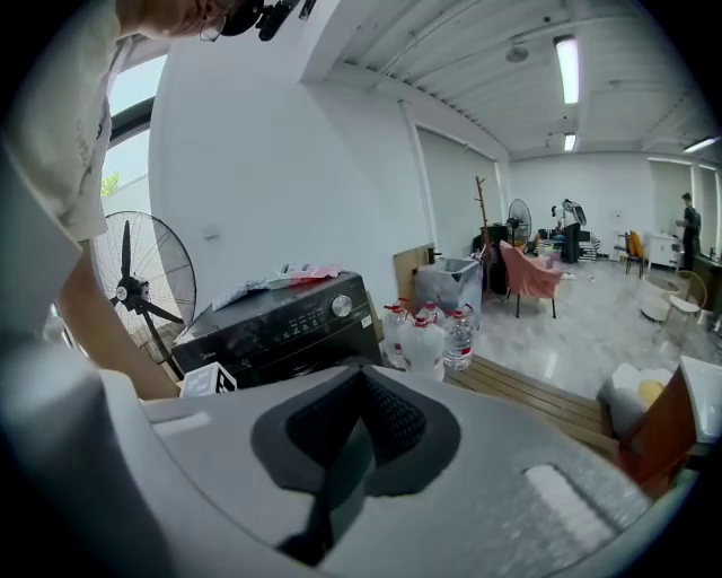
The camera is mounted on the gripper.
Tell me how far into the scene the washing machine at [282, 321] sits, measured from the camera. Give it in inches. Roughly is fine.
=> Roughly 16 in from the viewpoint.
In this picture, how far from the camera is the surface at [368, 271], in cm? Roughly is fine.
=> Somewhere near 144 cm.
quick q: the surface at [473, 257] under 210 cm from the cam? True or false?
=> false
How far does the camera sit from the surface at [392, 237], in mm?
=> It's about 1513 mm away.
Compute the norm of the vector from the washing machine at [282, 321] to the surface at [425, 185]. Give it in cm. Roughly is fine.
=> ~189 cm
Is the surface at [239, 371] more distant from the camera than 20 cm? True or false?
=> true
